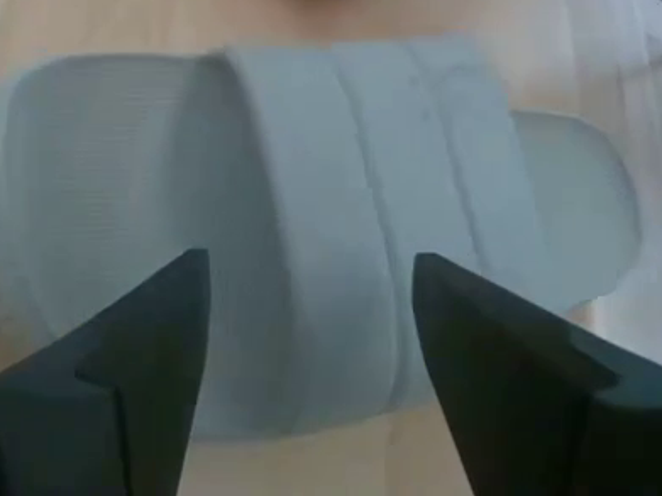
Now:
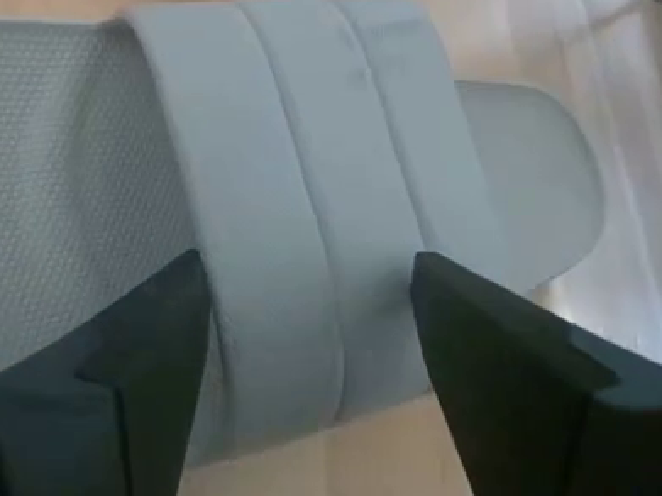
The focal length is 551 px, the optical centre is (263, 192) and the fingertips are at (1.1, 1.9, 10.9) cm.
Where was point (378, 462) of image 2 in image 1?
[431, 441]
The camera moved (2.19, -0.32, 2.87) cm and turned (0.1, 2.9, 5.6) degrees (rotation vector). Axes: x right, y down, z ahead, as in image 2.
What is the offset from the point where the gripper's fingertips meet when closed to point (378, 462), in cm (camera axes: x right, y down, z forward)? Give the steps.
Same point in image 1: (431, 441)
Lens distortion: small
Without the rotation = (431, 441) rotated by (-0.1, -2.9, -5.6) degrees = (424, 422)
Shift in x = 424 - 378 = 46 px
Pixels from centre = 424 - 263 = 161 px
Depth = (focal length * move right - pixels from centre * move ahead) / shift = (551 * 2.19 - 161 * 2.87) / 46 = (1206.69 - 462.07) / 46 = 744.62 / 46 = 16.2 cm
Right of the camera = (x - centre x) * depth / focal length = (378 - 263) * 16.2 / 551 = 3.4 cm
Down from the camera = (y - centre y) * depth / focal length = (462 - 192) * 16.2 / 551 = 7.9 cm
From the fingertips = (right, down, depth) - fingertips = (3.4, 7.9, 16.2) - (1.1, 1.9, 10.9) = (2.3, 6.0, 5.3) cm
Between the fingers? no
